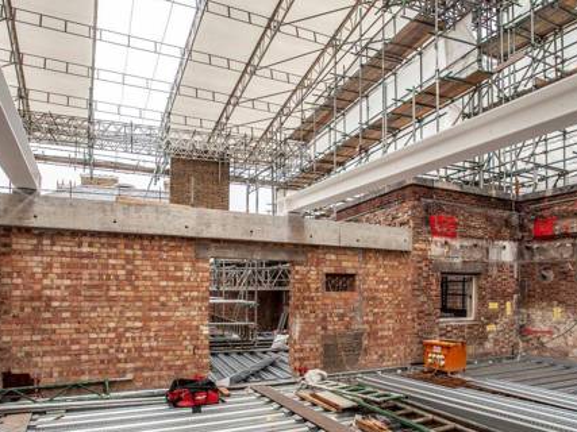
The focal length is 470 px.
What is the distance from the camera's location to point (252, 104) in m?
18.1

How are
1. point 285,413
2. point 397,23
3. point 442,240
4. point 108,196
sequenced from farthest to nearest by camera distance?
point 108,196 → point 397,23 → point 442,240 → point 285,413

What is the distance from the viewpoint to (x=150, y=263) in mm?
7819

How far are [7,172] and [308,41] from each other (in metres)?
10.8

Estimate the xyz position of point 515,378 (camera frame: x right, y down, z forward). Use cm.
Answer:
(438, 314, 878)

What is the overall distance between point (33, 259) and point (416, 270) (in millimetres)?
7321

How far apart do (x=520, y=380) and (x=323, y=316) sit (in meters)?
3.92

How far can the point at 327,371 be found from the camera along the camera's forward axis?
9146 mm

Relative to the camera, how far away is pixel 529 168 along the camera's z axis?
13759mm

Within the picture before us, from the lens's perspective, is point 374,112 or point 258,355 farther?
point 374,112

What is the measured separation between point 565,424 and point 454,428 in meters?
1.46

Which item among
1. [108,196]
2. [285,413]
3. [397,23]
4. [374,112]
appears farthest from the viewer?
[108,196]

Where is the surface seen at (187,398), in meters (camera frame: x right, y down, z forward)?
(-1.46, 2.64, 6.80)

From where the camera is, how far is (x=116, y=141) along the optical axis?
56.9 ft

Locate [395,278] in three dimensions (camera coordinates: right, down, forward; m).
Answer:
(2.34, 1.37, 10.07)

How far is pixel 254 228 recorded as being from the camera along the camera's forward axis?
8.62m

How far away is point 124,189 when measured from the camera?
21566 mm

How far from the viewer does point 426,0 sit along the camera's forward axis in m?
11.4

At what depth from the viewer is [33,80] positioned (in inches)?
662

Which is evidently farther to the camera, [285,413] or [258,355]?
[258,355]

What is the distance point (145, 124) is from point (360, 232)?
1155cm

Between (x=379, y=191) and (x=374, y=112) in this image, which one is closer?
(x=379, y=191)

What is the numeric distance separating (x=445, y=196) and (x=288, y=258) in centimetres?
424
